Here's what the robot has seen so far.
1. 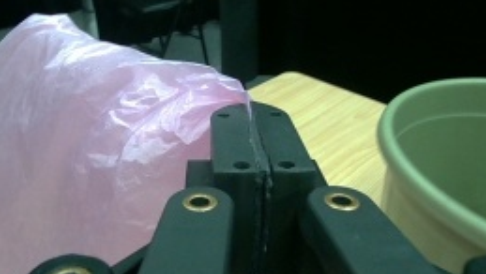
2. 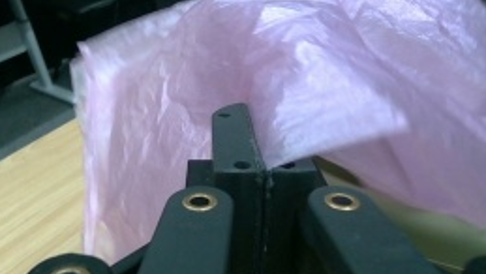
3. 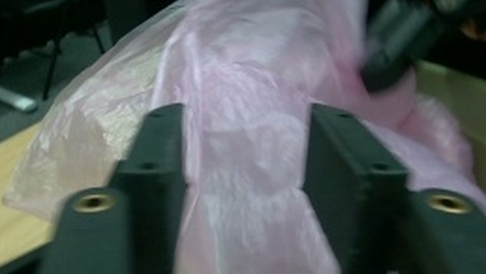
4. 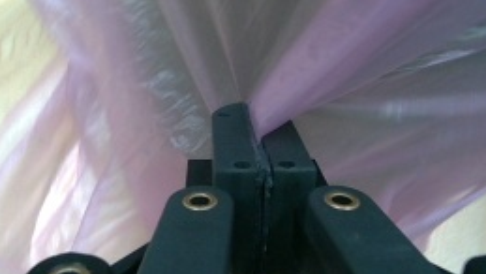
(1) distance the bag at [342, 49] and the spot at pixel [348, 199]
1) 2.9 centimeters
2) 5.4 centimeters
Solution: 2)
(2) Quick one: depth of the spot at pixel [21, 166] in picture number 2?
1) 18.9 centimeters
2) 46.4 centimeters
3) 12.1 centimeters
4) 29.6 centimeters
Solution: 2)
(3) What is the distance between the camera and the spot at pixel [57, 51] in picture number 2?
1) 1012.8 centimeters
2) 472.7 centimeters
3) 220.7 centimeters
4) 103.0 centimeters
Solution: 3)
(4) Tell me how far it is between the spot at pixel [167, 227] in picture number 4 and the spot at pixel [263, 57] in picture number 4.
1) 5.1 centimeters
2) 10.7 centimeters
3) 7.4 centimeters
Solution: 3)
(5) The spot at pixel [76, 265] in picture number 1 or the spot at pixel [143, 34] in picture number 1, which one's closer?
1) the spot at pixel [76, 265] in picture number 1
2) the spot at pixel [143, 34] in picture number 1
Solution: 1)
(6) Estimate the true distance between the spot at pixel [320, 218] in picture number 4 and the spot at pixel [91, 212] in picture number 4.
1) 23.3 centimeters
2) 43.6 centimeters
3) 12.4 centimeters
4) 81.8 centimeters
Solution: 3)
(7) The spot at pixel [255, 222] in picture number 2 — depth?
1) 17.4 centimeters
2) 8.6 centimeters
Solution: 2)
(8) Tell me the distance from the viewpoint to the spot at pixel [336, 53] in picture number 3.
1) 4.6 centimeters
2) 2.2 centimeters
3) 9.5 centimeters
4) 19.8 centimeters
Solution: 4)
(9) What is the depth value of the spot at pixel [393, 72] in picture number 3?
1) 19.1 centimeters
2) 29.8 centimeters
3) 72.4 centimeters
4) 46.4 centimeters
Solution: 1)
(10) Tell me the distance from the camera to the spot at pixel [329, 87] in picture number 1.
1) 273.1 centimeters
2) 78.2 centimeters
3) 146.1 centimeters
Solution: 2)
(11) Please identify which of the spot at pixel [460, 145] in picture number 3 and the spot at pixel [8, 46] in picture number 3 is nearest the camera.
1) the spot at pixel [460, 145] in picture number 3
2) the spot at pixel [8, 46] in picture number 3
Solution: 1)
